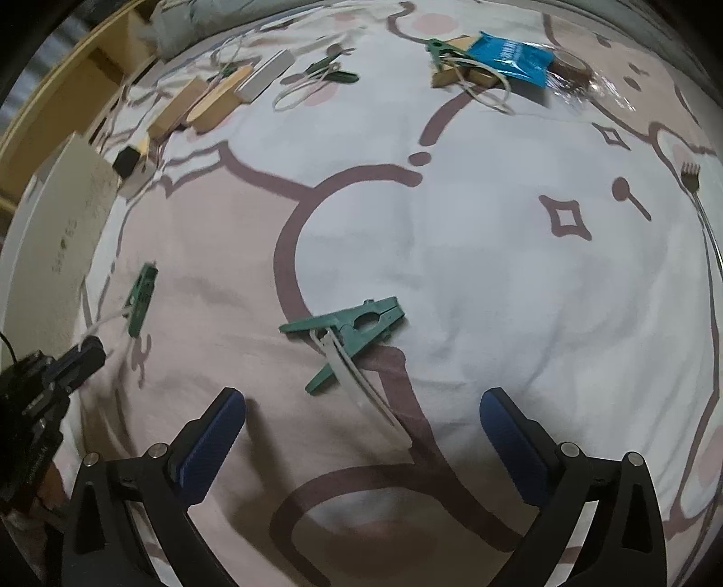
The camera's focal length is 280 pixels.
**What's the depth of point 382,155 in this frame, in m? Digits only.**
0.141

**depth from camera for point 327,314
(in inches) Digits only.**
4.6

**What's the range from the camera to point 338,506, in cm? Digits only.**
10.0

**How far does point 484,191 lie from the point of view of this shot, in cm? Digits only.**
12.2

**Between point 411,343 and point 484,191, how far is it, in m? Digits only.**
0.085

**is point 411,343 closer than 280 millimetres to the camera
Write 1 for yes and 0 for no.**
1

